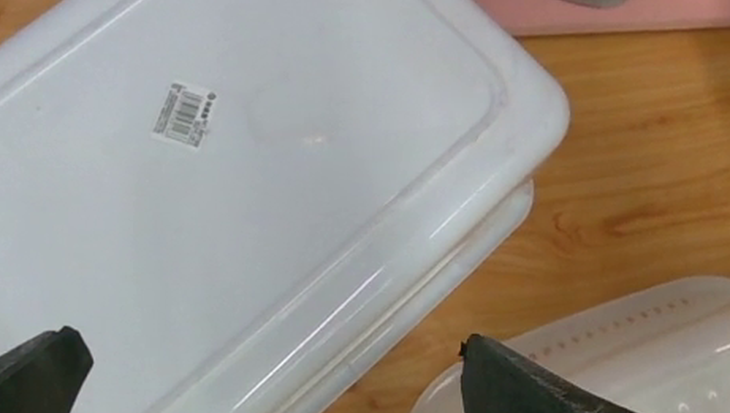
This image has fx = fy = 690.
| the point at (665,382) compared to the point at (407,361), nearer | the point at (665,382) |
| depth reading for the point at (179,334) | 340 mm |
| depth to the point at (87,13) | 394 mm |
